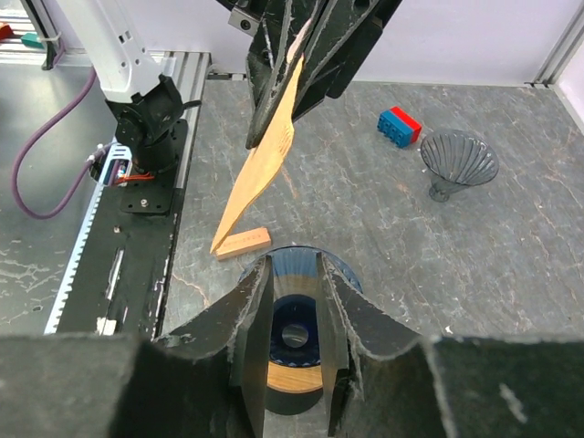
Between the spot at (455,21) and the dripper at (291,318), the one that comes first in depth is the dripper at (291,318).
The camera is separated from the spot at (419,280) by 52.2 cm.
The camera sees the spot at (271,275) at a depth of 12.6 cm.
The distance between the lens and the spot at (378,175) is 62.9 cm.
